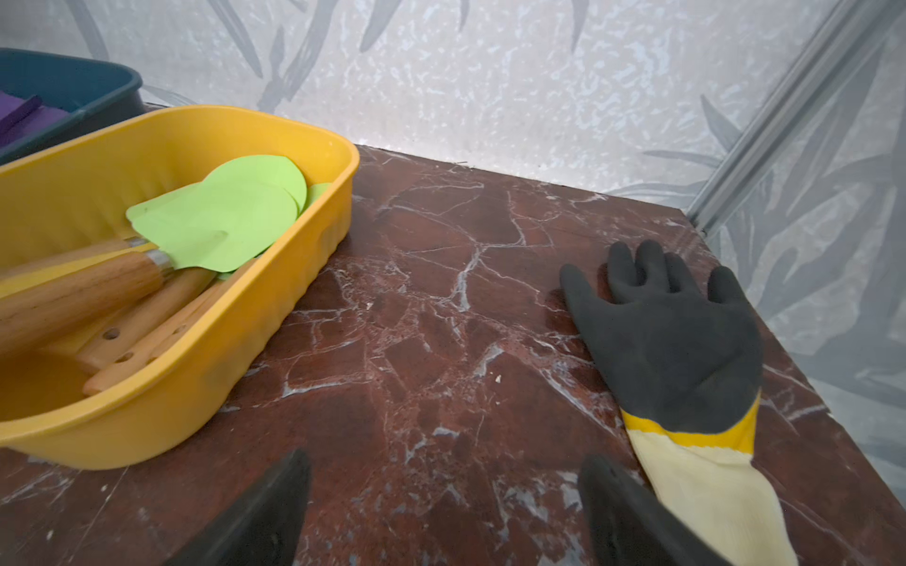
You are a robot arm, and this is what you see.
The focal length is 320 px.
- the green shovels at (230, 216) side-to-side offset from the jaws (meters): 0.16 left
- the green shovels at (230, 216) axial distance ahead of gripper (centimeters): 17
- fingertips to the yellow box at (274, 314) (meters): 0.14
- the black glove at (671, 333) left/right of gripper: right
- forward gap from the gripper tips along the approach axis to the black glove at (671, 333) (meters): 0.12
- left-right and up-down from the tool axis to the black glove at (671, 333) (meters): 0.16 right, then 0.04 down
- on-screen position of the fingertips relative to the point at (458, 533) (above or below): above
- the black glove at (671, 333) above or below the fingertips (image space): above
